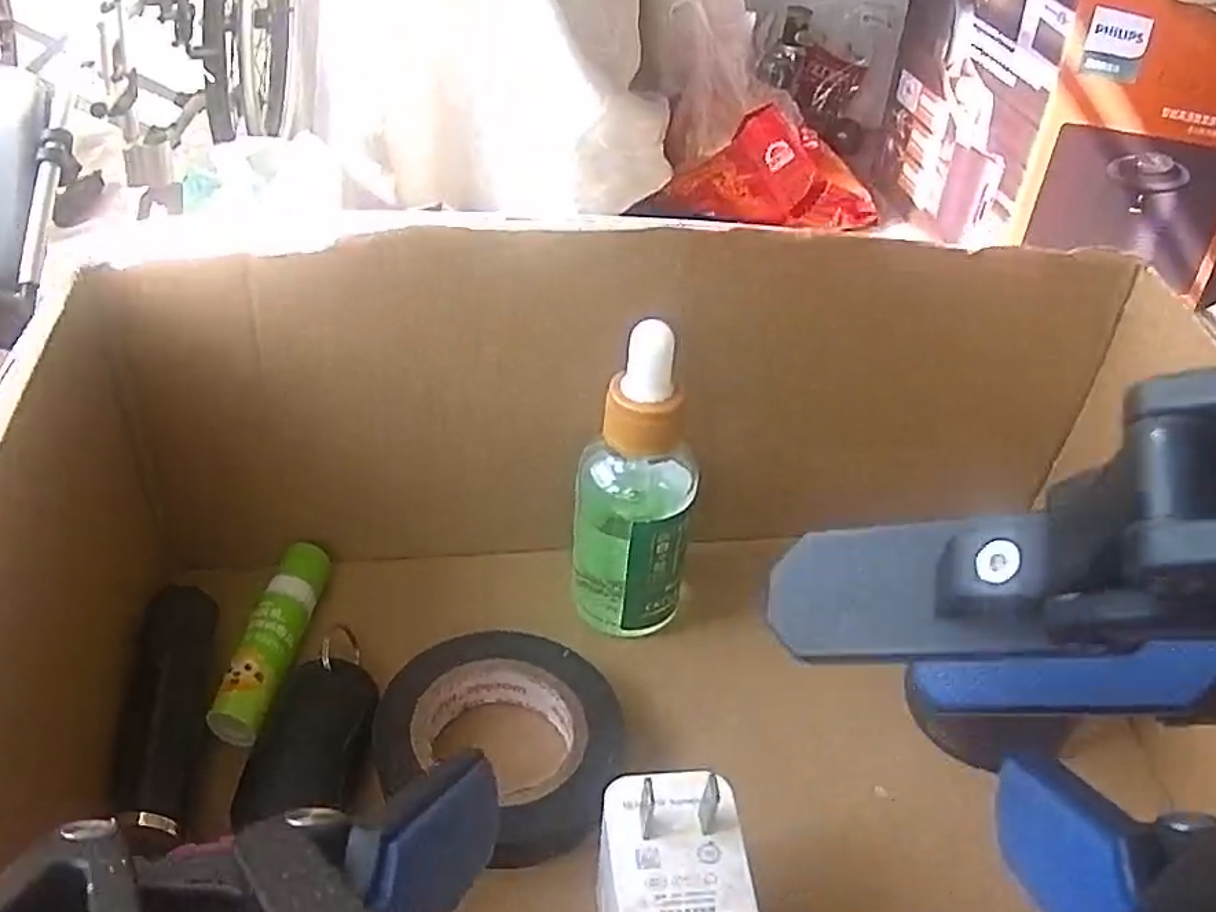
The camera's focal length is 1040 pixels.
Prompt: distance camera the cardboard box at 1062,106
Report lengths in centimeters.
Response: 127.6 cm.

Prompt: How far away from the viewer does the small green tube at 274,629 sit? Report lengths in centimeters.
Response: 28.7 cm.

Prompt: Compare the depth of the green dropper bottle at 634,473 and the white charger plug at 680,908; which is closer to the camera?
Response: The white charger plug.

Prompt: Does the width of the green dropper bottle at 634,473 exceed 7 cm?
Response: Nope.

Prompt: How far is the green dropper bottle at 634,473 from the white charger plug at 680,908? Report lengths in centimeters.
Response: 13.1 cm.

